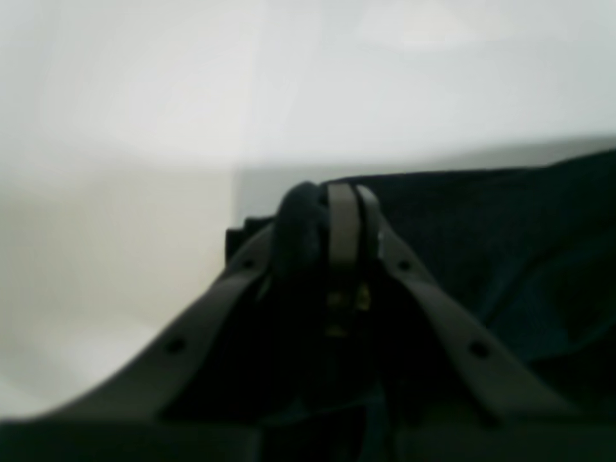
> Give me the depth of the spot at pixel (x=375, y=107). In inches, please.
It's 6.4 inches away.
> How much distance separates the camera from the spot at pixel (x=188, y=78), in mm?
159 millimeters.
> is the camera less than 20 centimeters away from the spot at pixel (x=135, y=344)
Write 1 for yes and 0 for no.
1
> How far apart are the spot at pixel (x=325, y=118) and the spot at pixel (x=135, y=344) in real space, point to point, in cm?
Straight line: 13.7 centimeters.
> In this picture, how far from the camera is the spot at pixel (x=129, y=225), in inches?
It's about 6.5 inches away.
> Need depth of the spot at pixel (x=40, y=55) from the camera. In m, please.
It's about 0.167 meters away.
